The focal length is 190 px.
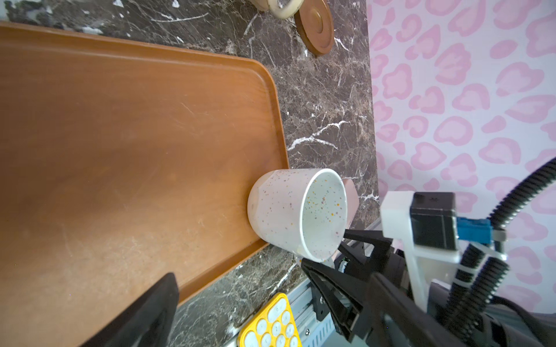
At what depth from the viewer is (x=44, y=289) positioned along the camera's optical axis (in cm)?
13.5

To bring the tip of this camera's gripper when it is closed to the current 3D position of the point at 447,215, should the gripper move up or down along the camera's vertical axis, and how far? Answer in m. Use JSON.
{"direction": "up", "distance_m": 0.025}

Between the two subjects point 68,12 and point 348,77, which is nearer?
point 68,12

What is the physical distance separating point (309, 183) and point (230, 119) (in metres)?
0.12

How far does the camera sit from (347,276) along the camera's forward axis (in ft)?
0.60

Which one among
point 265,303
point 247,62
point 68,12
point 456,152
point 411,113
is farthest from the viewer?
point 411,113

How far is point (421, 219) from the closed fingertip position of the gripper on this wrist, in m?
0.12

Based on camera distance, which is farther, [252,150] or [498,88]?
[498,88]

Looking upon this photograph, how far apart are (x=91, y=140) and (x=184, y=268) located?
0.13 metres

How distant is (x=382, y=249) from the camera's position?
21.5 centimetres

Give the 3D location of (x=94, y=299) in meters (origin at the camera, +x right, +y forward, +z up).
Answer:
(-0.137, 0.151, -0.092)

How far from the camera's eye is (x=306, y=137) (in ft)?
1.11

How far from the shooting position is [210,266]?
215 millimetres

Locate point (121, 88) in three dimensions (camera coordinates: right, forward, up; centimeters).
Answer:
(-12.6, 16.5, 6.8)

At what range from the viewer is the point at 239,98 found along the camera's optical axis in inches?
9.58

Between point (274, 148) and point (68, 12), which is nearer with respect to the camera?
point (68, 12)

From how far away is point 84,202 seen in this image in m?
0.15

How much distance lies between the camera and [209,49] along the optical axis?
0.729 feet

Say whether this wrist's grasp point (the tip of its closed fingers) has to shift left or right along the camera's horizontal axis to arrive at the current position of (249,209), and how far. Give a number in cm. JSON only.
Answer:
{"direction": "left", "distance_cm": 2.5}

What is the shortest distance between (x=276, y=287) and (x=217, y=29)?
1.082 feet

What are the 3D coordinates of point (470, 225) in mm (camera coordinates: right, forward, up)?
(134, 131, -33)

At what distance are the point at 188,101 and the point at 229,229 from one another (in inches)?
5.52

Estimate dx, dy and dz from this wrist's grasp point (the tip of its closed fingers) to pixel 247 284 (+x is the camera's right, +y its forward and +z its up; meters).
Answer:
(-0.029, 0.158, -0.084)

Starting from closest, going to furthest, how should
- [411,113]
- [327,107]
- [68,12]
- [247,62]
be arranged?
[68,12] < [247,62] < [327,107] < [411,113]

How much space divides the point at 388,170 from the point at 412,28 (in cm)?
36.5

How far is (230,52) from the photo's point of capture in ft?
0.79
